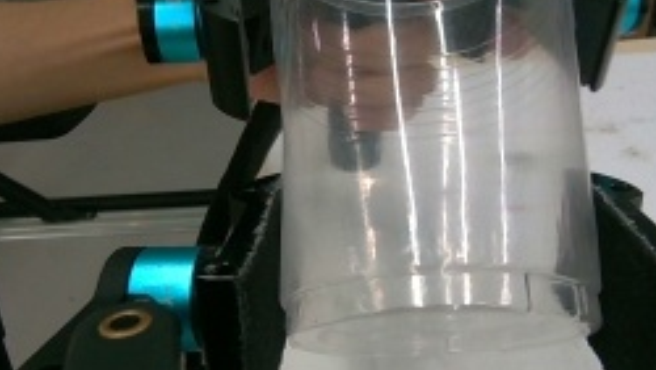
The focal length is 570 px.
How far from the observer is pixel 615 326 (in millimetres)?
84

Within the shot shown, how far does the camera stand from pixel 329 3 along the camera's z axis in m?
0.086

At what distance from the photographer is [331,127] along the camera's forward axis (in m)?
0.083

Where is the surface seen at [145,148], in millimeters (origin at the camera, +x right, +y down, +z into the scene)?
(-568, -115, 1842)

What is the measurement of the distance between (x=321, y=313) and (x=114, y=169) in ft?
5.816

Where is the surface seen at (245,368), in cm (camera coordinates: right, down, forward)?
(-1.1, 2.5, 7.9)

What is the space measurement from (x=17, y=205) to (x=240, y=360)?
5.411 ft

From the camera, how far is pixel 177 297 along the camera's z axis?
7.9 centimetres

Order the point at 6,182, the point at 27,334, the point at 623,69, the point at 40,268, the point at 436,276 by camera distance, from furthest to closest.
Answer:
the point at 6,182 → the point at 40,268 → the point at 27,334 → the point at 623,69 → the point at 436,276

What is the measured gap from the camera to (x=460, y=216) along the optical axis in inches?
2.97

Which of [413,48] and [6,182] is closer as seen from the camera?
[413,48]

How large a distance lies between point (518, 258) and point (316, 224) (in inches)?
1.13

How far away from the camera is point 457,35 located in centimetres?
8.0

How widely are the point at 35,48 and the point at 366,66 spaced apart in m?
0.270

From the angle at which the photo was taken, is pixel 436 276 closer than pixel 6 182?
Yes

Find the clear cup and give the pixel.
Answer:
(423, 124)

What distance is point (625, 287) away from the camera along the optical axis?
0.081m

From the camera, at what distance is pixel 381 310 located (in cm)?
7.5
